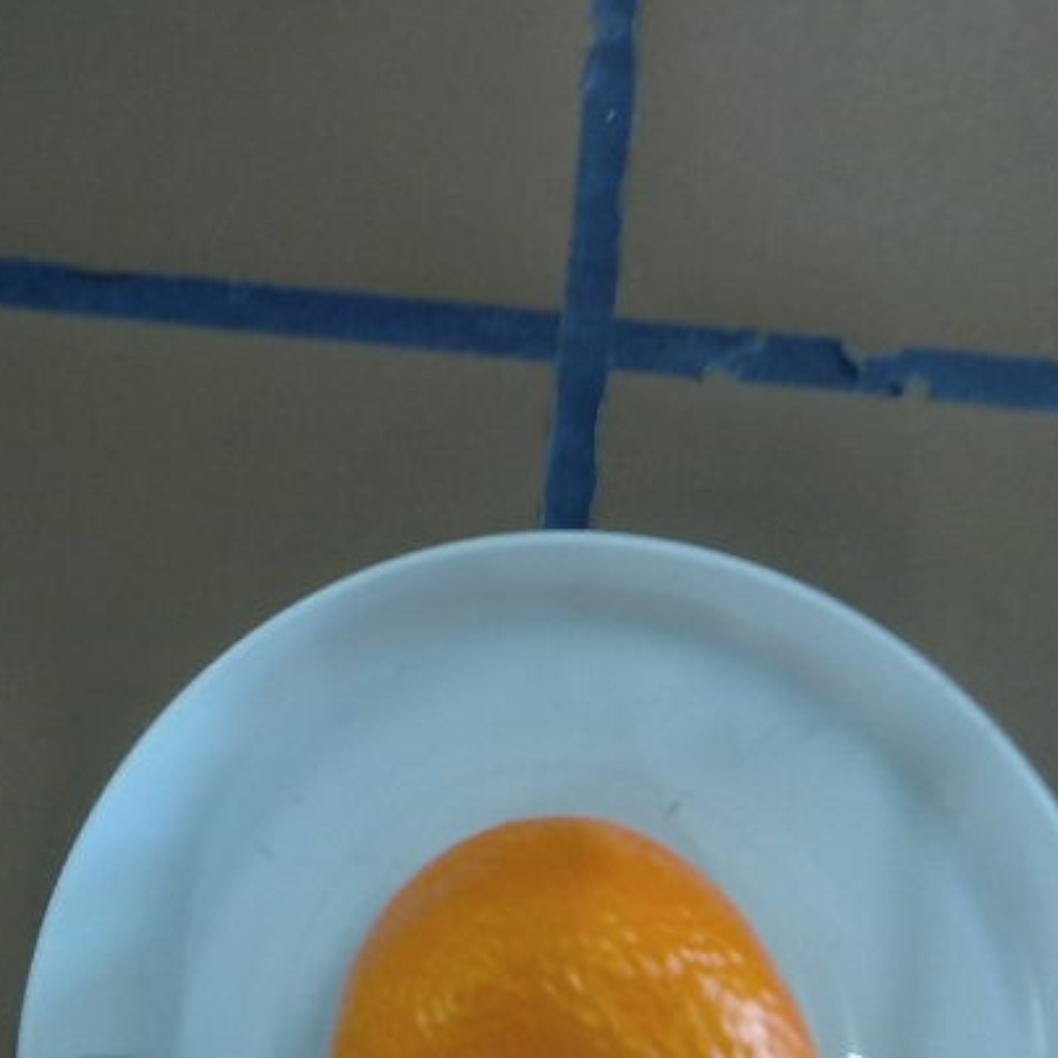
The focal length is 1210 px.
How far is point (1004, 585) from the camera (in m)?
0.22
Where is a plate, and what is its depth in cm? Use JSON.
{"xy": [349, 745], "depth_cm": 21.8}
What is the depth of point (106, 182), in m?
0.24
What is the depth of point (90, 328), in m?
0.24
